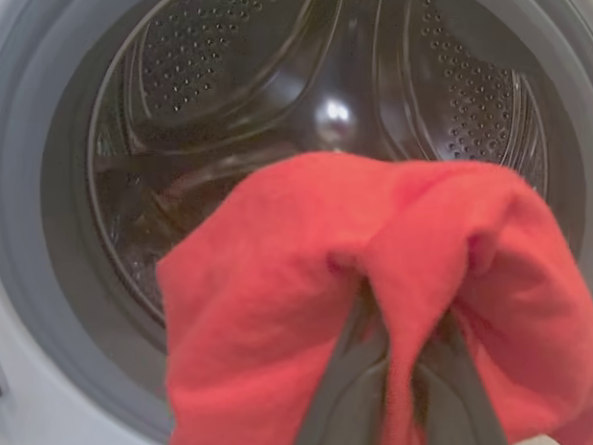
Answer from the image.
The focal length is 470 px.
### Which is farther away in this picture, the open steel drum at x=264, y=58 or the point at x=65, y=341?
the open steel drum at x=264, y=58

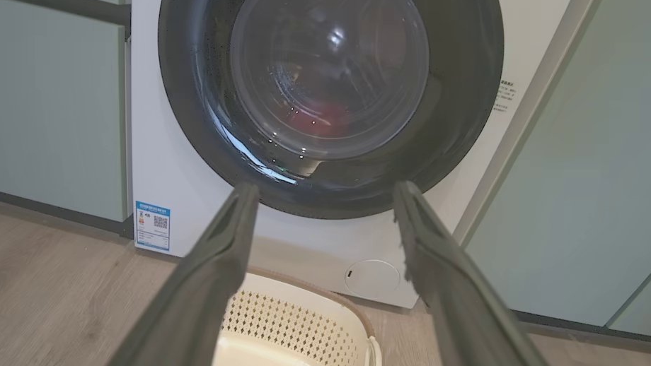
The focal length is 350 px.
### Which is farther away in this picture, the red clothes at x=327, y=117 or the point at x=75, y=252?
the point at x=75, y=252

